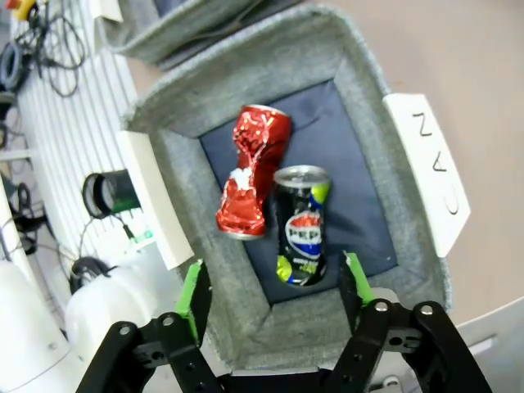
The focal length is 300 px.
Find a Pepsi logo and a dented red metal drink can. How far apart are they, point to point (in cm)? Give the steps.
Pepsi logo: at (300, 227), depth ≈ 28.2 cm
Dented red metal drink can: at (251, 168), depth ≈ 27.4 cm
Difference across the image ≈ 7.2 cm
Depth difference = 28.2 - 27.4 = 0.8 cm
Total distance = sqrt(difference across the image^2 + depth difference^2) = sqrt(7.2^2 + 0.8^2) = 7.2 cm
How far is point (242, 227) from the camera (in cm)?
28.9
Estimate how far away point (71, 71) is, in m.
0.54
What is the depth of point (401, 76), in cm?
27.0
